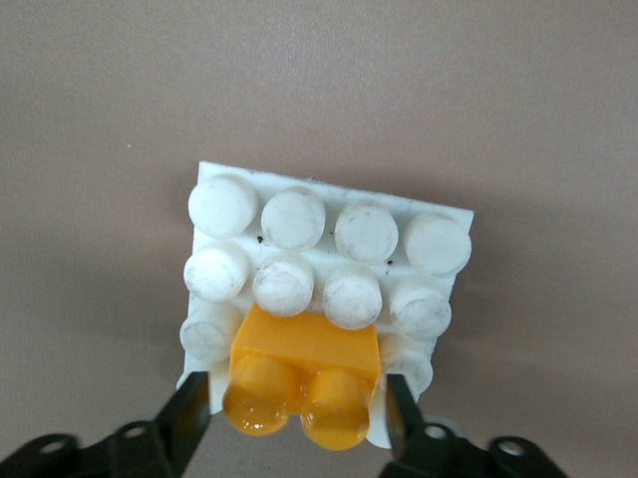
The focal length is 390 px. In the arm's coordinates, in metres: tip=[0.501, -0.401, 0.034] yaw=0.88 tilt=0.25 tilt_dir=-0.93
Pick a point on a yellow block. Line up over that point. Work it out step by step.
Yellow block: at (304, 383)
Where the gripper would land: (297, 389)
Gap right in the picture: about 0.003 m
Gap up in the picture: about 0.007 m
Picture right, in the arm's axes = (cos(yaw), sin(yaw)) = (cos(0.88), sin(0.88)) = (0.637, 0.771)
Picture up, in the arm's axes = (-sin(yaw), cos(yaw)) = (-0.771, 0.637)
Move = gap right * picture right + gap up * picture up = 0.003 * (0.637, 0.771) + 0.007 * (-0.771, 0.637) = (-0.003, 0.007) m
New position = tip + move = (0.501, -0.401) + (-0.003, 0.007) = (0.498, -0.394) m
Distance to move = sqrt((-0.003)^2 + 0.007^2) = 0.008 m
Lined up before moving (within 0.02 m)? 0.008 < 0.02, so yes
